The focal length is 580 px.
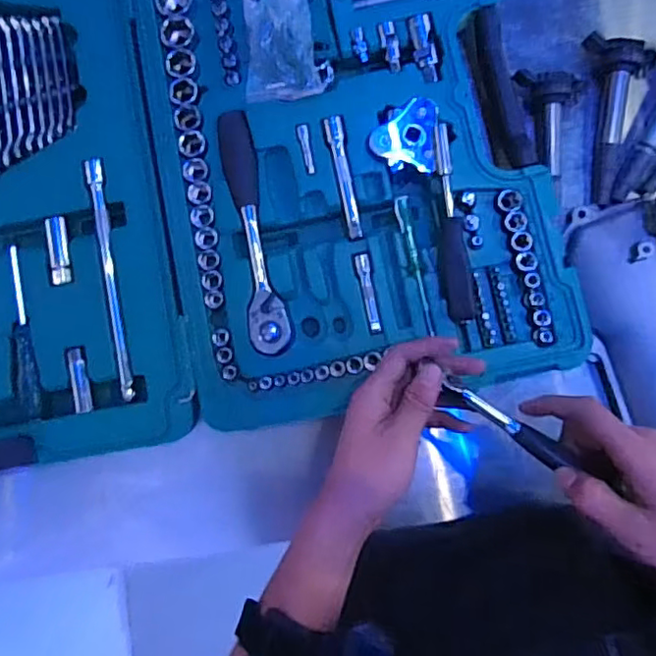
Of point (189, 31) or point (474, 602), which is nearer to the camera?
point (474, 602)

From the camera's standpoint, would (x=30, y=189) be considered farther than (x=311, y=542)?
Yes

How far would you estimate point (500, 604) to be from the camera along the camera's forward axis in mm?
415

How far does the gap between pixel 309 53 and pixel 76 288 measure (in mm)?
339

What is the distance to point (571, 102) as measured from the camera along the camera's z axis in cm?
59.7

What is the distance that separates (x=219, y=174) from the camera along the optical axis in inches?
22.90

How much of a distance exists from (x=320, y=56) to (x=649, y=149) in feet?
1.12

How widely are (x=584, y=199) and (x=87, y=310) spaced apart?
523 mm

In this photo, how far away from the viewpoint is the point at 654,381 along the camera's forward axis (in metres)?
0.58

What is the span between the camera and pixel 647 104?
0.61 m

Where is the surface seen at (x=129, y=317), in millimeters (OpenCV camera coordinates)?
(-205, -11, 585)

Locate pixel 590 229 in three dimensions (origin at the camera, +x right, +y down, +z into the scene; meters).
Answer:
(0.258, -0.100, 0.595)

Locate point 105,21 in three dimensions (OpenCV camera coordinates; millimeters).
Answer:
(-237, -327, 571)

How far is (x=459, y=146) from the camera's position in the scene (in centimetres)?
56.7

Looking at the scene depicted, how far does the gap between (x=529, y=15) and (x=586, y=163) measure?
17.4 cm

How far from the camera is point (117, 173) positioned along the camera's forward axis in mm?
577

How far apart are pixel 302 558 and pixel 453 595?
0.360 feet

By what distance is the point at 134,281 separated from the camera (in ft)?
1.90

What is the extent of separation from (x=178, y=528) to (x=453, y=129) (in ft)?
1.63

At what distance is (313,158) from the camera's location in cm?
57.5

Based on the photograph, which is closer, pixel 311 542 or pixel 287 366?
pixel 311 542
